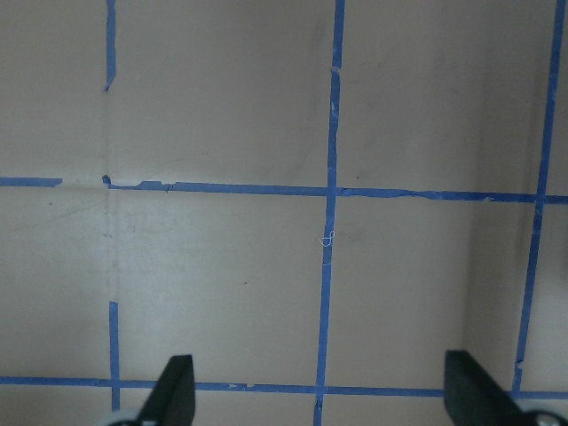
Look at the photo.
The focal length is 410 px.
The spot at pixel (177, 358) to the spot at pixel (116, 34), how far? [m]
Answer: It's about 0.412 m.
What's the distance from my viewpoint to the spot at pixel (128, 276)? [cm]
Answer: Roughly 47.8 cm.
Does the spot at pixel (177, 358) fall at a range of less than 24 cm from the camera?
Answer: yes
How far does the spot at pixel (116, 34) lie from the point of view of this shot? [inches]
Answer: It's about 17.4 in away.
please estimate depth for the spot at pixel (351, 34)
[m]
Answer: Close to 0.444 m.
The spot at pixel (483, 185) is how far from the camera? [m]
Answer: It's 0.467 m away.
